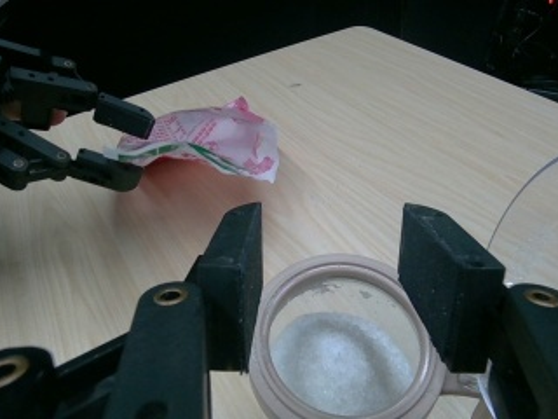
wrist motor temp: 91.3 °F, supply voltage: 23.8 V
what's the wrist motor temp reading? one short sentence The wrist motor temp reads 91.3 °F.
Has pixel (337,351) got more than 80mm of space between it and the camera? True or false? true
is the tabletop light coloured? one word Yes
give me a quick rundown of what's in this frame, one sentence Two black robot grippers are over a light wood-grain table, one by a pink and white bag and the other around a round container holding white granular material.
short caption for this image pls Robot grippers, container and bag on table
